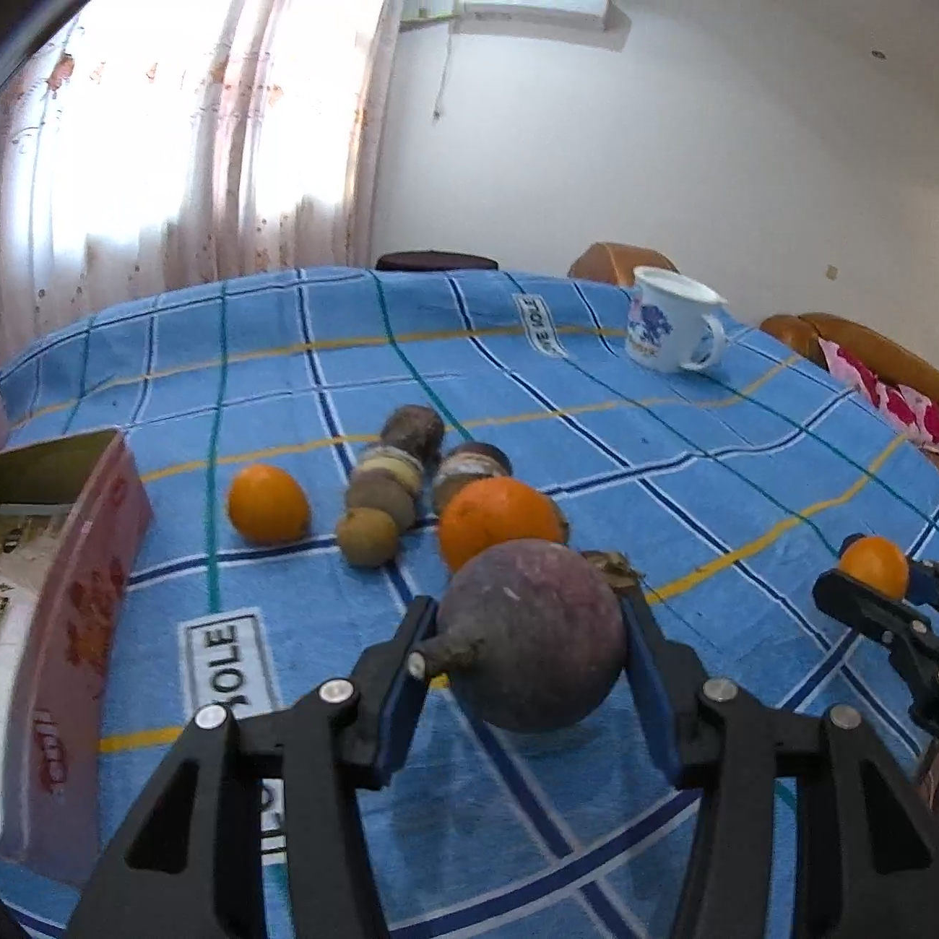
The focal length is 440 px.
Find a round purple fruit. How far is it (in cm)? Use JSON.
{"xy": [533, 636], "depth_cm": 9.1}
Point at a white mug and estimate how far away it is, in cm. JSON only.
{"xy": [672, 329], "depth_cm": 41.3}
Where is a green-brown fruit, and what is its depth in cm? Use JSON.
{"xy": [368, 537], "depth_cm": 16.6}
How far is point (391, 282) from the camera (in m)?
0.379
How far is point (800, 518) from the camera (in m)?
0.244
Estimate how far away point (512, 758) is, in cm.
11.9
